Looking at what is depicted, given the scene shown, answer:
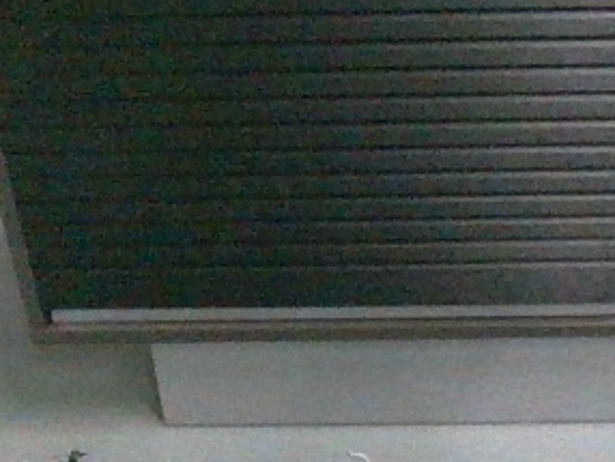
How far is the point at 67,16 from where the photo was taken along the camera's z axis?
70.4 cm

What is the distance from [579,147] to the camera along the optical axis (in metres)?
0.726

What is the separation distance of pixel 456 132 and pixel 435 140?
0.019 meters

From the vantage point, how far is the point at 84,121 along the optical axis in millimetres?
745

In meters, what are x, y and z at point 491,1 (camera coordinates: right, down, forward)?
(0.144, -0.181, 0.677)

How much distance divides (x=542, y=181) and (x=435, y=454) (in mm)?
325

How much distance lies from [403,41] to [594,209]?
0.228 meters

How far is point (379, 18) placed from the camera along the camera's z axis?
689mm

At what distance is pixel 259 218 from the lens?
77.5cm

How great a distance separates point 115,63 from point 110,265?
0.193m

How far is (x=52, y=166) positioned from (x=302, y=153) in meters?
0.218

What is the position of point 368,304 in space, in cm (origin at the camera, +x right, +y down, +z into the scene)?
(5.8, 6.9, 80.8)

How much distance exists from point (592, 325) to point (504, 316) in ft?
0.271

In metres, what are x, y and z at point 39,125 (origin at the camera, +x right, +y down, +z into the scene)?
(-0.226, -0.089, 0.749)

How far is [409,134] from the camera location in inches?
28.76

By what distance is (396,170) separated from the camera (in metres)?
0.746

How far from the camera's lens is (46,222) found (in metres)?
0.794

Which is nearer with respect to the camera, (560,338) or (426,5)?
(426,5)

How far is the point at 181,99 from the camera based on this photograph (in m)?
0.729
